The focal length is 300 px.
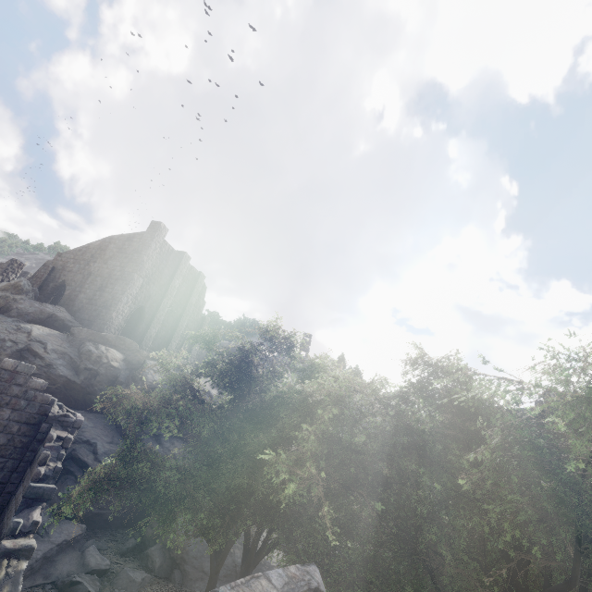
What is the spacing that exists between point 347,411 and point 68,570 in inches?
576

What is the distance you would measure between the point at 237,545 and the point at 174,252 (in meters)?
26.9

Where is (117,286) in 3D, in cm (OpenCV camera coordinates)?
(-1642, -89, 2716)

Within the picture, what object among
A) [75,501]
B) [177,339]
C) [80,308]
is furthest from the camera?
[177,339]

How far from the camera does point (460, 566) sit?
4.65 m

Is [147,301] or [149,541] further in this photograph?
[147,301]

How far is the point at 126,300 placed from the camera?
1063 inches

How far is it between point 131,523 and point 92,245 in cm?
2545

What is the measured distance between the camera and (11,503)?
10.4 m

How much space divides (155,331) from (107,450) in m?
16.0

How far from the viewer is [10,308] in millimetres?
20734

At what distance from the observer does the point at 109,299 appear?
2659 centimetres

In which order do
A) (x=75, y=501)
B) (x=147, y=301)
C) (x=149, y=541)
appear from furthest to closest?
(x=147, y=301)
(x=149, y=541)
(x=75, y=501)

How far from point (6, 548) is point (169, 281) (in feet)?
87.3

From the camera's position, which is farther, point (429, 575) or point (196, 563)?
point (196, 563)

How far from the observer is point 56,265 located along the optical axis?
29.8 meters

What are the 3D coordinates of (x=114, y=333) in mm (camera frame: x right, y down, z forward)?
(-16148, 3328, 26297)

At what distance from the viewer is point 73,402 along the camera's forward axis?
19.0 m

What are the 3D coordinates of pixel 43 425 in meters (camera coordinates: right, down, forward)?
(-10.30, 5.29, 12.05)

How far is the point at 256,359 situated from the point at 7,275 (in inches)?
1369

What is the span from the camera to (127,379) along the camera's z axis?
20391 millimetres

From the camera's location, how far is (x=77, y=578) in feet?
36.4

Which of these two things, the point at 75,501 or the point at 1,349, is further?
the point at 1,349
